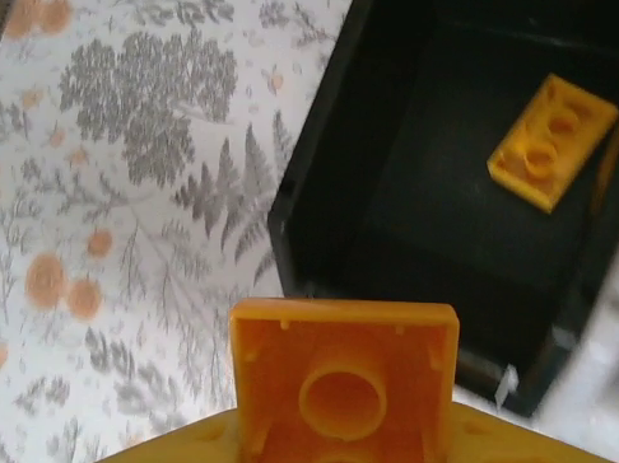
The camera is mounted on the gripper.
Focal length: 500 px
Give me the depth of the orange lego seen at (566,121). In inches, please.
8.4 inches

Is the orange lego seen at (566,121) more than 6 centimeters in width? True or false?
false

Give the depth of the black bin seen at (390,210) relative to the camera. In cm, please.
25.9 centimeters

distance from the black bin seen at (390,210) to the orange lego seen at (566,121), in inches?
3.6 inches

